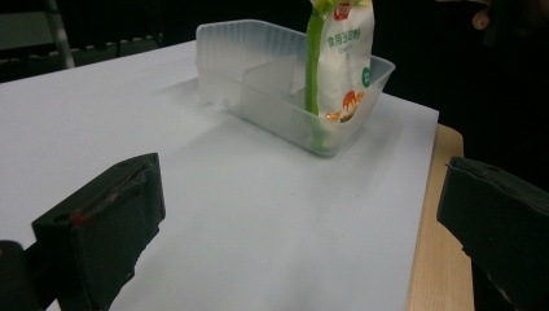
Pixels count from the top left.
Relative to the point at [23, 121], how far back does the point at [95, 39] sit? (Unit: mm)
1758
How far away does the point at [69, 275] sit from the point where this was shot? (Unit: mm)
54
The point at [222, 60] is how far from the camera? (Unit: mm)
409
need distance the point at [350, 56] to the point at [23, 121]
(Unit: mm)
359
